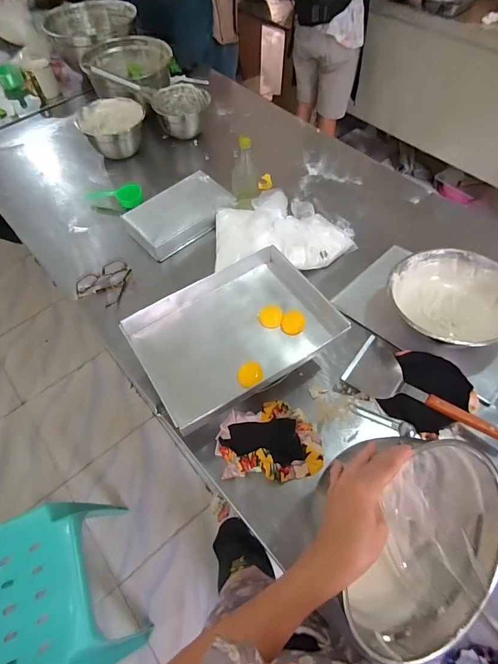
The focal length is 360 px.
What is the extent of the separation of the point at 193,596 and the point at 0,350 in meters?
1.362

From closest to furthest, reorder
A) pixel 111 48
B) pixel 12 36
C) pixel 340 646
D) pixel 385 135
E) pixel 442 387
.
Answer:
pixel 340 646 < pixel 442 387 < pixel 111 48 < pixel 12 36 < pixel 385 135

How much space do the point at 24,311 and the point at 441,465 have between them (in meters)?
1.962

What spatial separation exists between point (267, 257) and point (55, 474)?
46.77 inches

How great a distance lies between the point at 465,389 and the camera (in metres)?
0.648

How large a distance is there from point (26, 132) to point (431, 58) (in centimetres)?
194.7

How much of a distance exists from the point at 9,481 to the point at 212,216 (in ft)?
4.167

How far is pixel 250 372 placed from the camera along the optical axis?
61.0 cm

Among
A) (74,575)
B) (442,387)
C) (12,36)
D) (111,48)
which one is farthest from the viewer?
(12,36)

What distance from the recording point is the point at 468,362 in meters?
0.690

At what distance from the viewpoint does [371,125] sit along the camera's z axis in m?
2.381

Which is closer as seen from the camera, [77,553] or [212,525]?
[77,553]

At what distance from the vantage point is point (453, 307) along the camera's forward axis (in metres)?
0.741

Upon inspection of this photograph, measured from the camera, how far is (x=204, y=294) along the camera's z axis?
0.689m

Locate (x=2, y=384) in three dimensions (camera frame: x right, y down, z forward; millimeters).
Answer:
(-1080, 228, 1519)

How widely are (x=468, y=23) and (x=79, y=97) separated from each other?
1704 millimetres

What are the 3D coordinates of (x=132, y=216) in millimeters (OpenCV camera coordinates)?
(-302, -298, 912)

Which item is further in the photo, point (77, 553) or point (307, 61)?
point (307, 61)

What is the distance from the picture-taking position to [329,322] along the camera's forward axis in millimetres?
682

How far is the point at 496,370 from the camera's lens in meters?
0.673

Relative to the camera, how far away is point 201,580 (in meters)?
1.112

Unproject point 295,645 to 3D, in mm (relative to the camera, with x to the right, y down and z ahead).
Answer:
(54, 367, 414)

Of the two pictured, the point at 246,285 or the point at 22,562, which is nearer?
the point at 246,285
